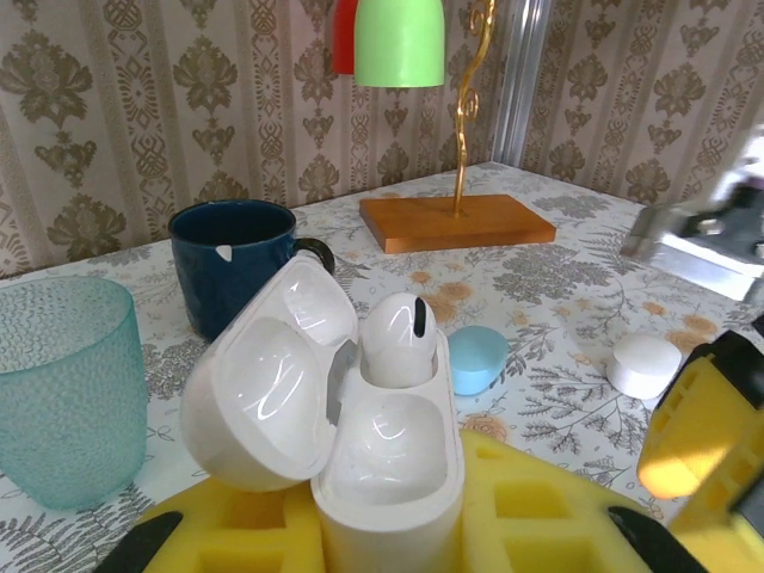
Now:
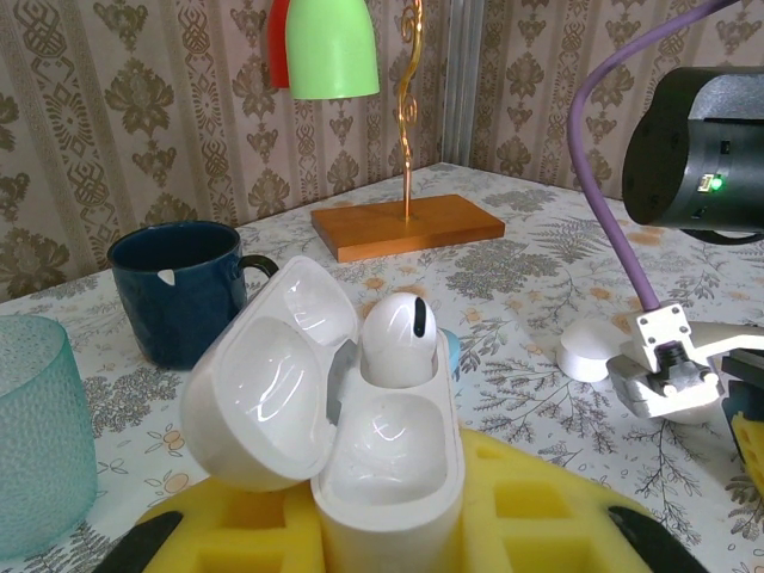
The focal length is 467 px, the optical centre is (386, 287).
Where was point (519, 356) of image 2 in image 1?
[567, 364]
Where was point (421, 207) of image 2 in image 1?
[470, 204]
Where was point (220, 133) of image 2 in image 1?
[277, 115]
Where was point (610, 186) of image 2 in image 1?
[667, 199]
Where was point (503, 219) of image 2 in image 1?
[553, 223]
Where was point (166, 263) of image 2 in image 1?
[224, 238]
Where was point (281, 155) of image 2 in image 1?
[333, 142]
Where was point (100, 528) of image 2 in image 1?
[147, 490]
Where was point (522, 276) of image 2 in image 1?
[571, 283]
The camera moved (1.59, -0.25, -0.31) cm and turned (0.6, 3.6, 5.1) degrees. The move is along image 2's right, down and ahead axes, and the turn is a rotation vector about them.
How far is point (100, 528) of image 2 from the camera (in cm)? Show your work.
Match in image 1: (147, 490)
Lens distortion: small
With the camera's turn undone = (147, 490) rotated by (-0.6, -3.6, -5.1) degrees = (128, 526)
Disparity in x = 128 - 100 = 28 px
Pixels from centre = 128 - 386 = -258 px
Depth = (focal length * move right - pixels from centre * move ahead) / disparity = (467 * 1.59 - (-258) * (-0.31)) / 28 = (742.53 - 79.98) / 28 = 662.55 / 28 = 23.7 cm
